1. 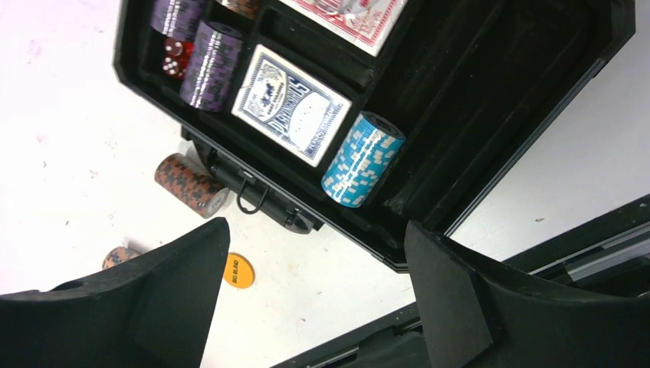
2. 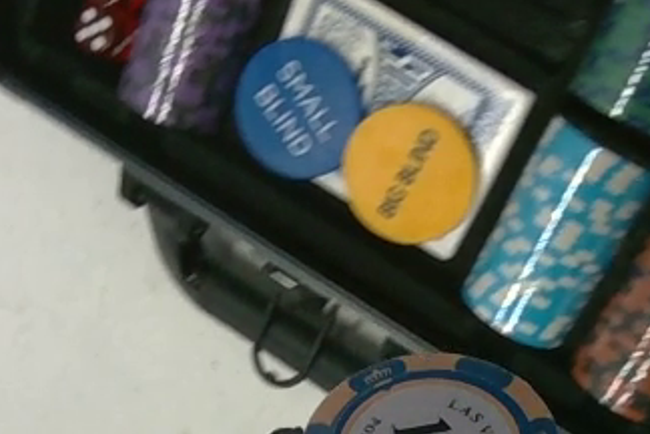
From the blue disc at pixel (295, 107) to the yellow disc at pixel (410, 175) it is 49 mm.
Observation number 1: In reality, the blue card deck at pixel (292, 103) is 63 mm wide.
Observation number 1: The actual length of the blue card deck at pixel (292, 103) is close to 90 mm.
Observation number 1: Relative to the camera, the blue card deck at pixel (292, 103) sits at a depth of 271 mm.
